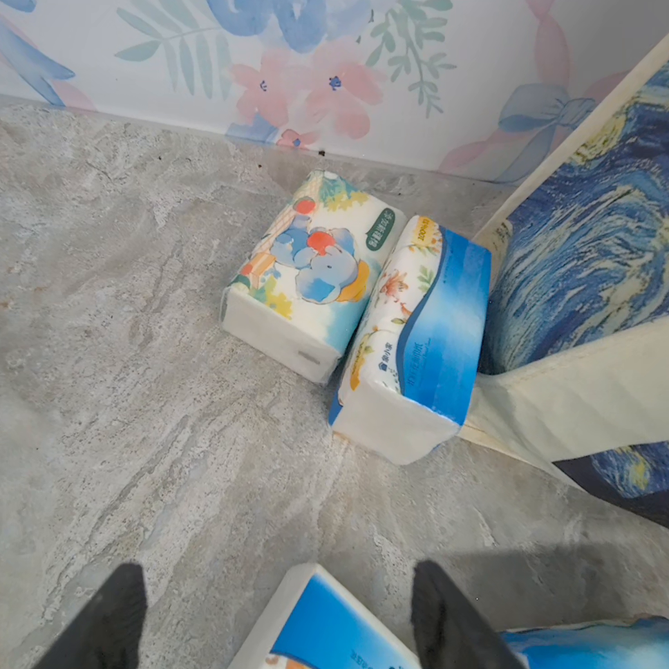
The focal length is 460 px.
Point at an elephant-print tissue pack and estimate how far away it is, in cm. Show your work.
Location: (297, 296)
Opposite edges: (265, 353), (360, 190)
Span in the image = √((360 - 265)² + (353 - 190)²) = 189 px
Physical span ≈ 14.2 cm
Distance from the camera = focal length · physical span / span in the image = 460 · 14.2 / 189 = 34.6 cm
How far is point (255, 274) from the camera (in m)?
0.320
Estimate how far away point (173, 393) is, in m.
0.329
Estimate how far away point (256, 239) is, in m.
0.404
